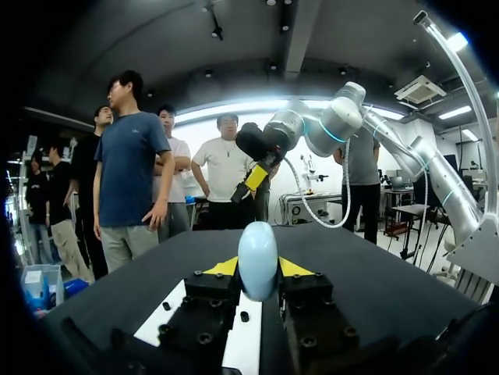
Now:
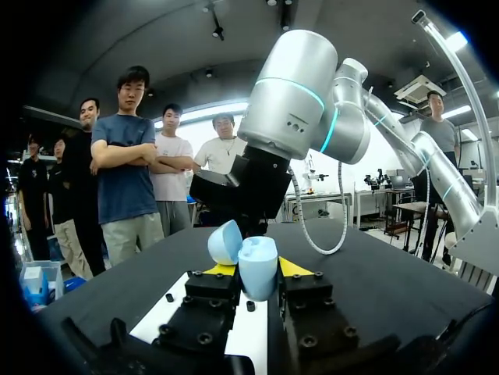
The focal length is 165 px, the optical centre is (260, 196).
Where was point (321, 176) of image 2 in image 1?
[321, 177]
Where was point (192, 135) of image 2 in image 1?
[192, 135]
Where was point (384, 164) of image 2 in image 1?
[384, 164]
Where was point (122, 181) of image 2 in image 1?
[121, 184]
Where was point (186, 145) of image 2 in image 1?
[183, 146]
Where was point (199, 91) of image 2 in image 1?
[199, 91]
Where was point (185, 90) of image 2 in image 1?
[184, 90]
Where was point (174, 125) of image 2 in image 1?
[169, 125]
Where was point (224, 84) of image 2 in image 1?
[223, 84]
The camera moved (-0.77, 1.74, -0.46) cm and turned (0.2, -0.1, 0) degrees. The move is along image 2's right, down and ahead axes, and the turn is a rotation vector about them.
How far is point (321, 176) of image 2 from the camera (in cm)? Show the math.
Match in image 1: (321, 177)
Lens distortion: small
Without the rotation = (321, 177) rotated by (-0.2, 0.1, 0) degrees = (321, 178)
Parallax in y = 178 - 176 = 2 px, too small to triangulate
Depth ≈ 251.5 cm
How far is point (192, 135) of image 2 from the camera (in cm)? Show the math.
Match in image 1: (192, 135)
Lens distortion: too large to triangulate
Depth ≈ 320.3 cm
